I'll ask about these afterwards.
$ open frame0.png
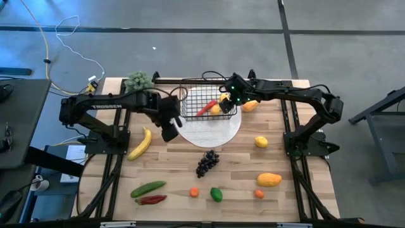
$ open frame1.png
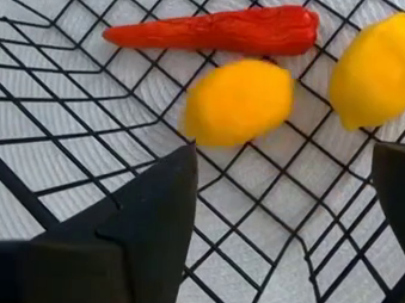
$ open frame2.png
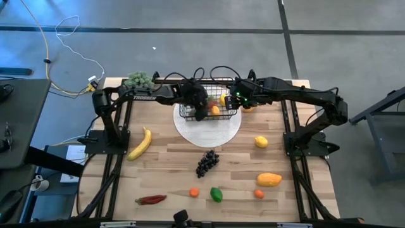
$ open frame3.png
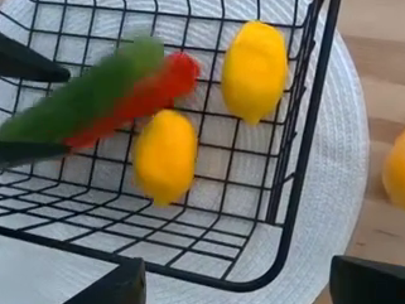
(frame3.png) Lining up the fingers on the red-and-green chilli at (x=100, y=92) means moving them 78 mm left and 31 mm up.
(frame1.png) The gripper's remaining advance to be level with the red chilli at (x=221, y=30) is 149 mm.
